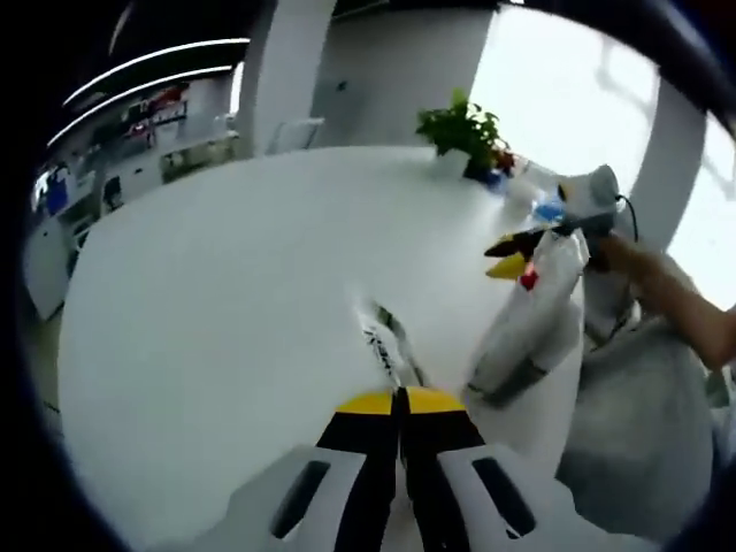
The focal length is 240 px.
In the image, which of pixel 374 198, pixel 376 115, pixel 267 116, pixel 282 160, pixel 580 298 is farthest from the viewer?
pixel 376 115

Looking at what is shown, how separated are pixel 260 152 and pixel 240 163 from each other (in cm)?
176.9

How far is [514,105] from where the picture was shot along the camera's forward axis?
4.897 ft

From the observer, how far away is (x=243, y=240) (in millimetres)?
352

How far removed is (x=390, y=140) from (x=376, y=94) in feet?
1.929

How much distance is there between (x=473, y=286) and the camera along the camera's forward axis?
1.207 ft

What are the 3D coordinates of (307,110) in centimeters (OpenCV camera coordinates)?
(-93.2, -190.2, 208.0)

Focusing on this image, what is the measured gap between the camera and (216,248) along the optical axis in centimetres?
32.6

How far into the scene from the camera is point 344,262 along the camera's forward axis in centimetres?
35.6

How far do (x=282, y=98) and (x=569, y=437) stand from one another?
2874mm

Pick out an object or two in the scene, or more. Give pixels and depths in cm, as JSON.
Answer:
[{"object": "white table", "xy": [230, 298], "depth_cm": 26.2}, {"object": "potted plant", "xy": [464, 131], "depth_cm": 76.5}]

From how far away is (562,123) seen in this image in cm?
133.2

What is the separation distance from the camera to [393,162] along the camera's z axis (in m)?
0.924

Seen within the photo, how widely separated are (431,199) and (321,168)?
0.380 m

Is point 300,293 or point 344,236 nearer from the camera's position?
point 300,293

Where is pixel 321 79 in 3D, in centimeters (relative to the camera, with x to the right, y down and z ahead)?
(-89.3, -256.9, 218.3)

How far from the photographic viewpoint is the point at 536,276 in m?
0.163

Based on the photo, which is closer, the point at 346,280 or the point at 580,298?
the point at 346,280
